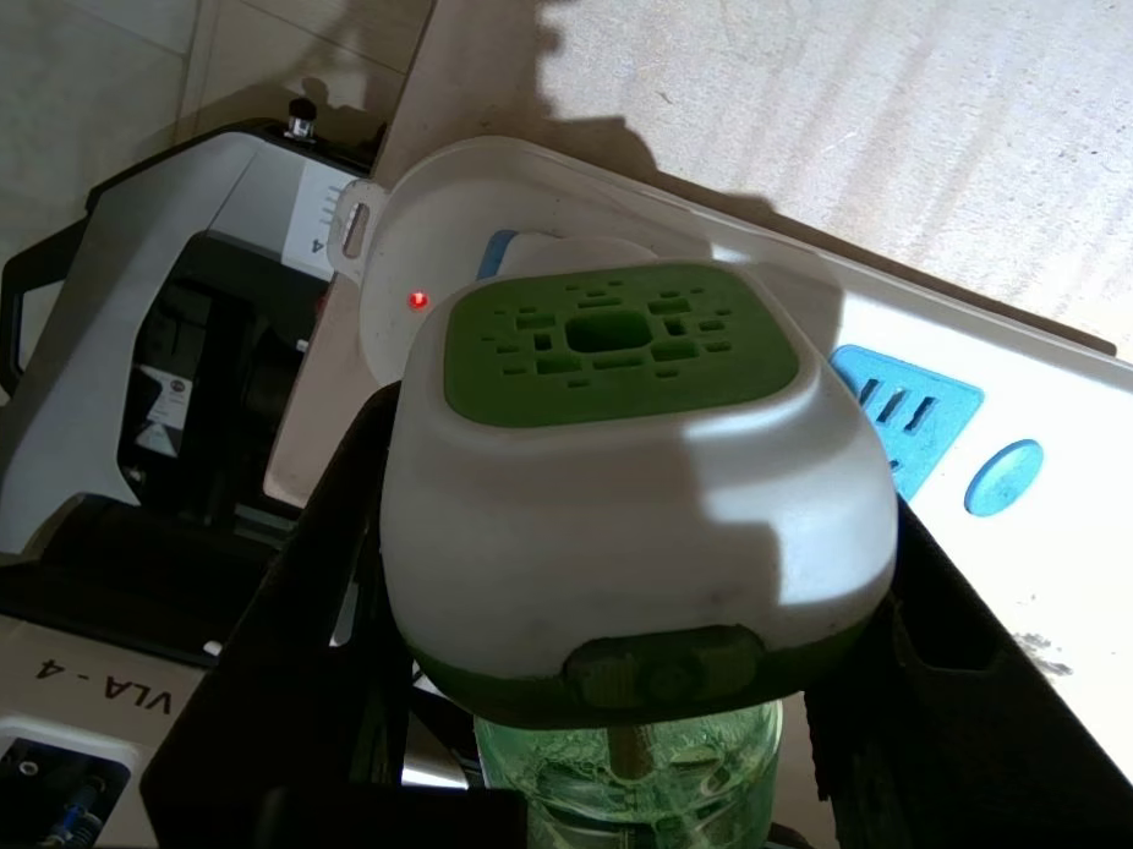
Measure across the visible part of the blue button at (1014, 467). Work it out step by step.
True size ~ 2.3 cm
Edges: (970, 512), (1038, 444)
Size in the image = sqrt((1038 - 970)**2 + (512 - 444)**2) = 96 px
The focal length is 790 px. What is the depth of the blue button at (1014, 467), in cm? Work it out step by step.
Distance from the camera = focal length * true size / size in the image = 790 * 2.3 / 96 = 18.9 cm
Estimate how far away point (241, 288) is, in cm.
79.2
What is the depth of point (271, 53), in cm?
96.6
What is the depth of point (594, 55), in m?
0.17
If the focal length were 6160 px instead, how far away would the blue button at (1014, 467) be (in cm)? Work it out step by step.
Distance from the camera = focal length * true size / size in the image = 6160 * 2.3 / 96 = 147.6 cm
